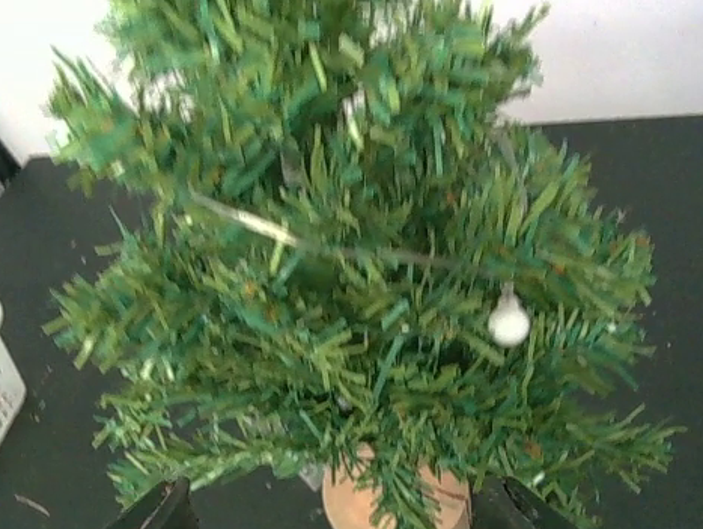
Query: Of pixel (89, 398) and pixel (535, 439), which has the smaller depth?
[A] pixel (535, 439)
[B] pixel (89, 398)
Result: [A]
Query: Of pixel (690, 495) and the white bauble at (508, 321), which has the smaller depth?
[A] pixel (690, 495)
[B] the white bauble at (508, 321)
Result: [B]
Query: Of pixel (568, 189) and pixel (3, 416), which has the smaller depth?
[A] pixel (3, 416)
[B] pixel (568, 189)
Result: [B]
